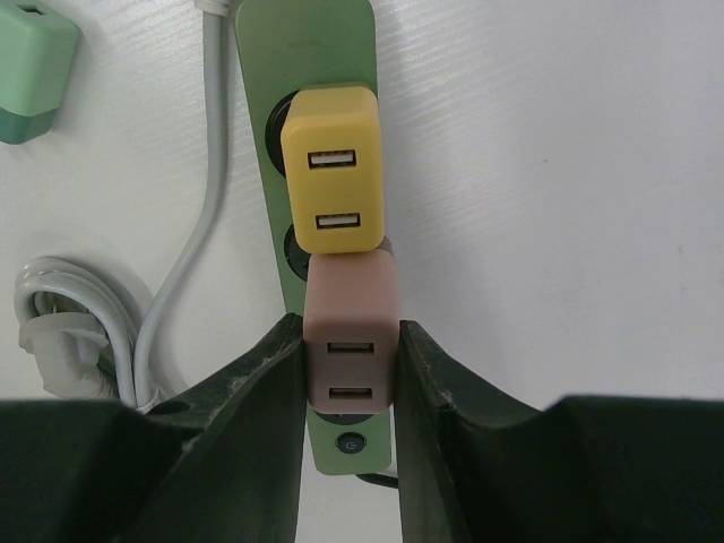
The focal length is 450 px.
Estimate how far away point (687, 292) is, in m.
0.238
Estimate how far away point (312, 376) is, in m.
0.127
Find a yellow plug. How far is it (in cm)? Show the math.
Pixel: (330, 132)
Endpoints: (286, 172), (380, 168)
Size in pixels = sqrt((380 - 286)^2 + (172 - 168)^2) = 94 px
Real size: about 2.4 cm
Depth = focal length * real size / size in pixels = 450 * 2.4 / 94 = 11.5 cm
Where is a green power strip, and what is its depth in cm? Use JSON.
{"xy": [298, 44], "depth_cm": 14.1}
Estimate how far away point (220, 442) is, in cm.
5.5
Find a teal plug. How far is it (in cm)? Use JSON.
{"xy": [39, 40], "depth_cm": 14.2}
